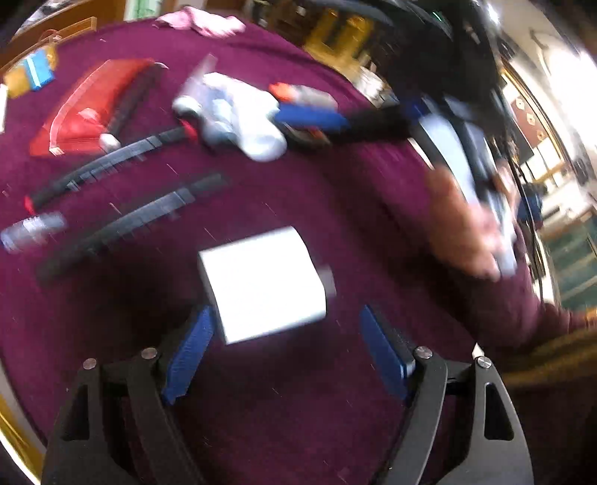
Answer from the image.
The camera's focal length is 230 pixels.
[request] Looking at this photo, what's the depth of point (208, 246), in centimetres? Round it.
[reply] Approx. 15 centimetres.
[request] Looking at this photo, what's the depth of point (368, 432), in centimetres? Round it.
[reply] Approx. 13 centimetres.
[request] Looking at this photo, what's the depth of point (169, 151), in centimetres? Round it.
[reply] Approx. 17 centimetres.
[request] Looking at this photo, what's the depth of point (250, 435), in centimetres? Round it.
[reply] Approx. 11 centimetres.
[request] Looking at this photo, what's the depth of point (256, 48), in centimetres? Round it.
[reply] Approx. 31 centimetres.
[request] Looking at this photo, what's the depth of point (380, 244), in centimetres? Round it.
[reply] Approx. 21 centimetres.
